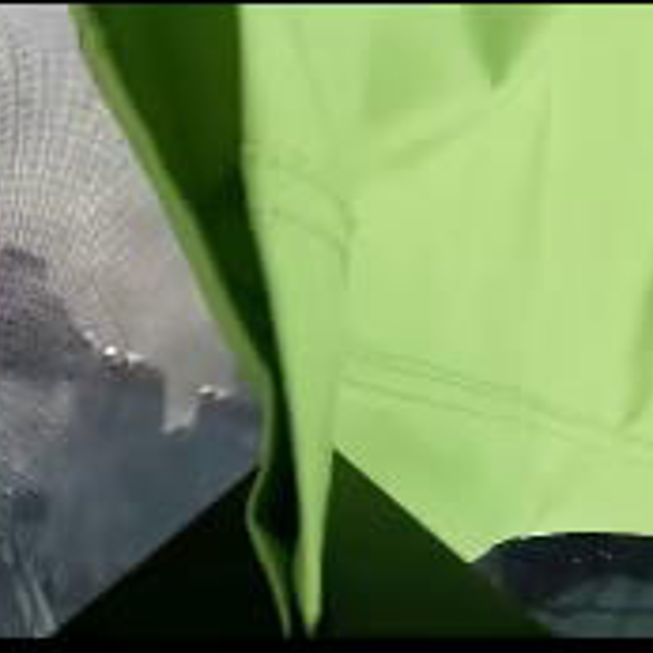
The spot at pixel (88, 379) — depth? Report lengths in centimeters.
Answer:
roughly 22.7 centimeters
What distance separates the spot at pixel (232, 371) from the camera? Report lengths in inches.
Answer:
roughly 9.7 inches
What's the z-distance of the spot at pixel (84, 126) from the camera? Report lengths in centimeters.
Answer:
roughly 21.5 centimeters
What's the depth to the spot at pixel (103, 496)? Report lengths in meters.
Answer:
roughly 0.235 meters
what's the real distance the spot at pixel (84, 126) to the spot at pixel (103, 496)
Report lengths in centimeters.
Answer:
roughly 9.5 centimeters
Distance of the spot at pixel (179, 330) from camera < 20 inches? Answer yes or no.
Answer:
yes
